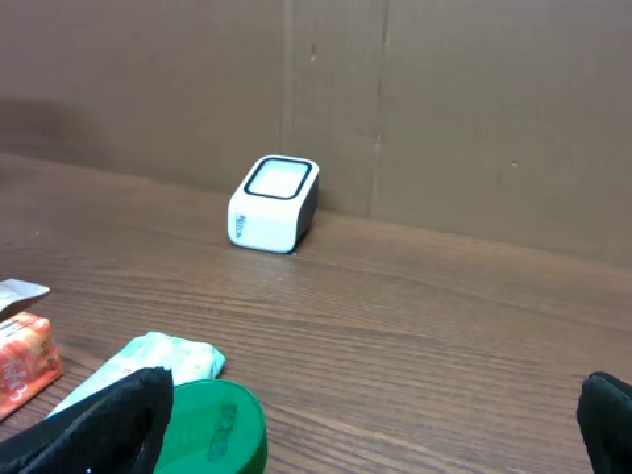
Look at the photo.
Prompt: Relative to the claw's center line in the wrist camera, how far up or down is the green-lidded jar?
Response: down: 9.6 cm

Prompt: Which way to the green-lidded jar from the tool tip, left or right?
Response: left

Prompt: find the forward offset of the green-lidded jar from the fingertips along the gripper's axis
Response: 6.8 cm

